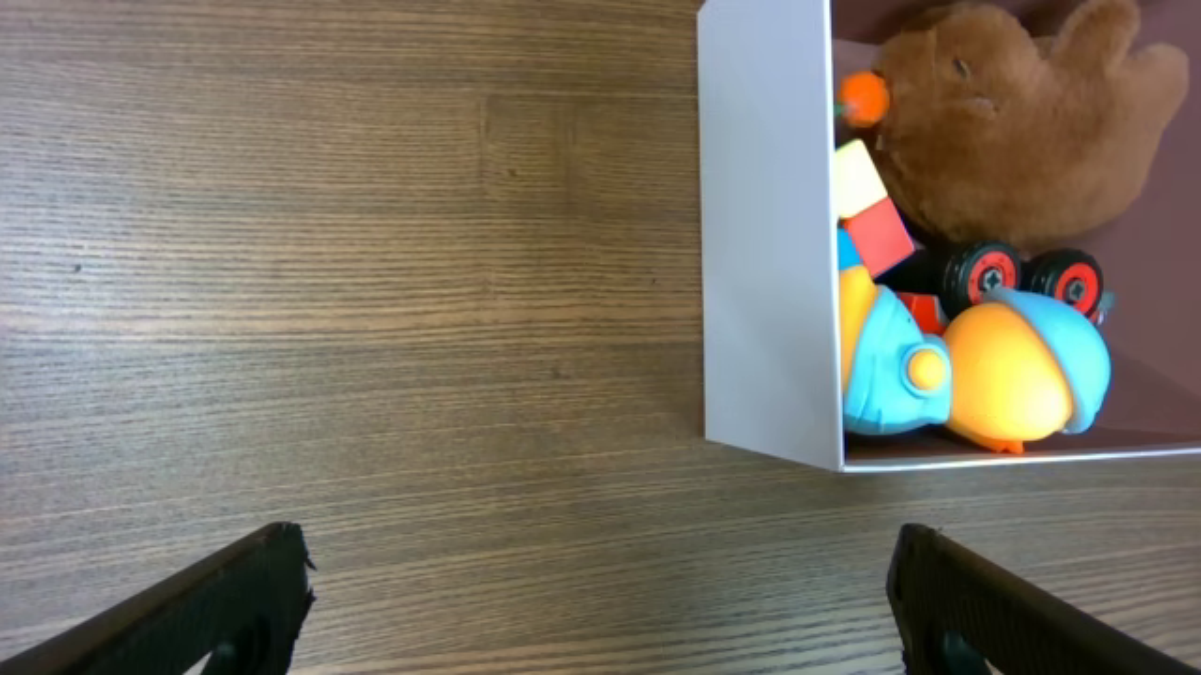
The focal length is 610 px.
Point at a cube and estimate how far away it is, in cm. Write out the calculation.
Pixel: (877, 233)
Edge pixels: (866, 210), (894, 265)
Size in the image = √((894 − 866)² + (265 − 210)²) = 62 px
Physical size ≈ 2.4 cm
Distance from the camera = focal length × physical size ÷ size in the image = 610 × 2.4 ÷ 62 = 23.6 cm
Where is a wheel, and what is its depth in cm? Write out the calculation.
Pixel: (1064, 278)
Edge pixels: (1031, 261), (1102, 291)
Size in the image = √((1102 − 1031)² + (291 − 261)²) = 77 px
Physical size ≈ 3.1 cm
Distance from the camera = focal length × physical size ÷ size in the image = 610 × 3.1 ÷ 77 = 24.6 cm
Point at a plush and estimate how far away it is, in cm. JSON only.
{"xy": [1027, 119], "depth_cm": 22.6}
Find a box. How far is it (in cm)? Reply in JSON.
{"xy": [770, 47], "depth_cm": 20.8}
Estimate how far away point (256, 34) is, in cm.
22.5
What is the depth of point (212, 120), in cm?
22.0
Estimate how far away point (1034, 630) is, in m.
0.064
